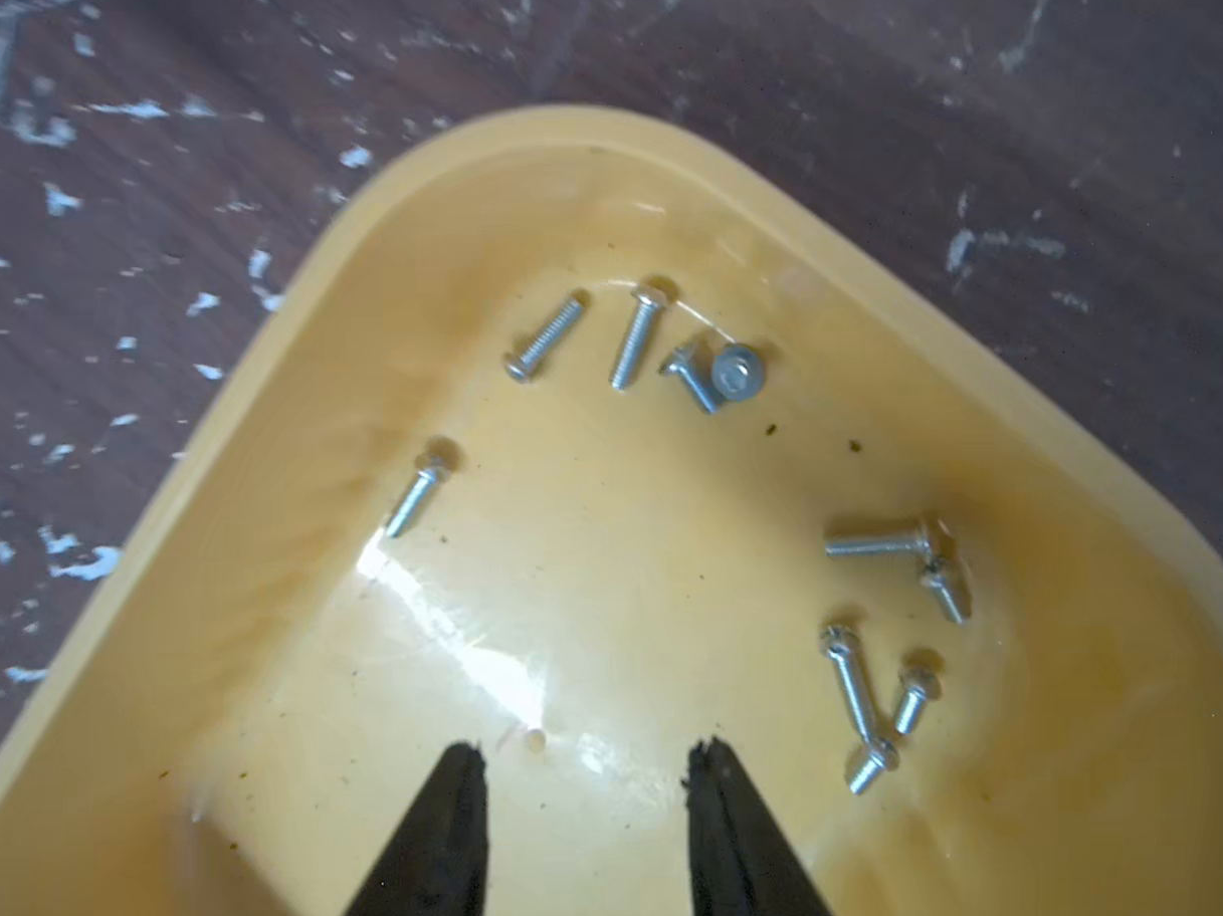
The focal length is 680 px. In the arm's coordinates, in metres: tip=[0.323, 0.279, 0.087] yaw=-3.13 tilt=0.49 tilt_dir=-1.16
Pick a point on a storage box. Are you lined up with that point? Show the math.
Storage box: at (550, 131)
Spot straight below the gripper: (639, 624)
Offset right in the image ≈ -0.006 m
Offset up in the image ≈ 0.089 m
Image right, in the arm's axes = (cos(yaw), sin(yaw)) = (cos(-3.13), sin(-3.13)) = (-1.000, -0.012)
Image up, in the arm's axes = (-sin(yaw), cos(yaw)) = (0.012, -1.000)
Move = offset right × image right + offset up × image up = -0.006 × (-1.000, -0.012) + 0.089 × (0.012, -1.000) = (0.007, -0.089) m
Target = tip + move = (0.323, 0.279) + (0.007, -0.089) = (0.330, 0.190) m
Distance to move = √(0.007² + (-0.089)²) = 0.089 m
Lined up (within 0.02 m)? 0.089 ≥ 0.02, so no
